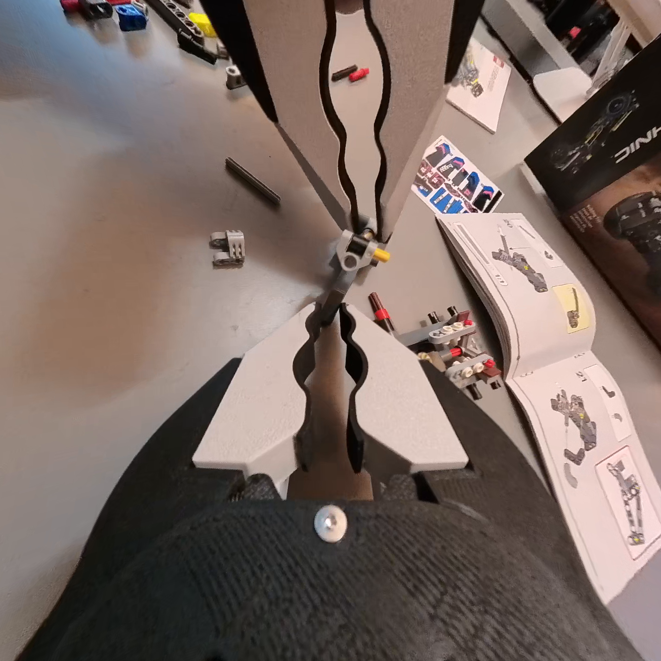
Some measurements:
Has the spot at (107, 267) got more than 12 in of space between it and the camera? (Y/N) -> N
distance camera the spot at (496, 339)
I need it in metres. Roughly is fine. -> 0.20 m
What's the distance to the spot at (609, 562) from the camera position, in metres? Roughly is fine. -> 0.17 m
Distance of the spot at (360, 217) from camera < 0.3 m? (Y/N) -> Y
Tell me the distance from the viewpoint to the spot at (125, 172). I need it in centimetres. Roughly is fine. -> 15 cm
